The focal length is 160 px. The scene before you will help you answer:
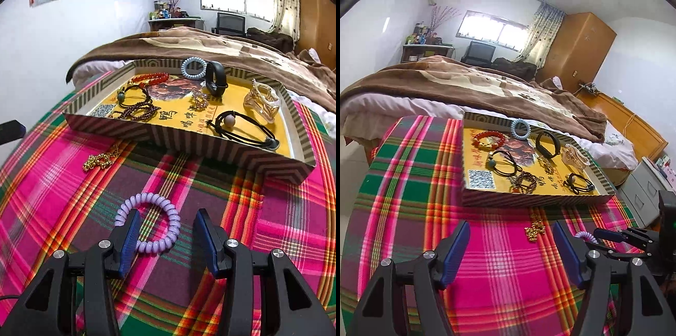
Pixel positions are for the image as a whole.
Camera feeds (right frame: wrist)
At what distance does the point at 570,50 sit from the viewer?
1.601 meters

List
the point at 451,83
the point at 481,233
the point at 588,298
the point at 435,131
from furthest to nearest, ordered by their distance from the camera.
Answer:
the point at 451,83 → the point at 435,131 → the point at 481,233 → the point at 588,298

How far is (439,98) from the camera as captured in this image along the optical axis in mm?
519

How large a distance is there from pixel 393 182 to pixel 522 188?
19.4 centimetres

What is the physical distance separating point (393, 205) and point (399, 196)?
17 mm

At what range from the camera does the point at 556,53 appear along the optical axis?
6.194 ft

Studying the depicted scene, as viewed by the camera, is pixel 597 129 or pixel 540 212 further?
pixel 597 129

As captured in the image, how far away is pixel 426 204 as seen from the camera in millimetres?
177

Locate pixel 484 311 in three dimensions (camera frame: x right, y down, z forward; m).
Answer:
(-0.024, 0.137, 0.105)

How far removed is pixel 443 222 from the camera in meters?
0.168

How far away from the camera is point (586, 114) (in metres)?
1.330

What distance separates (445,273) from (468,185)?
163 millimetres

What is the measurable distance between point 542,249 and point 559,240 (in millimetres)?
105

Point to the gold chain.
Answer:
[535,230]

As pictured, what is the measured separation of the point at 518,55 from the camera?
7.229 feet

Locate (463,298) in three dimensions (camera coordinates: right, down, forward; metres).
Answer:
(-0.045, 0.124, 0.111)

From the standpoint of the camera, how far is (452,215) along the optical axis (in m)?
0.181

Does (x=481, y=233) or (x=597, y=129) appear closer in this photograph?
(x=481, y=233)
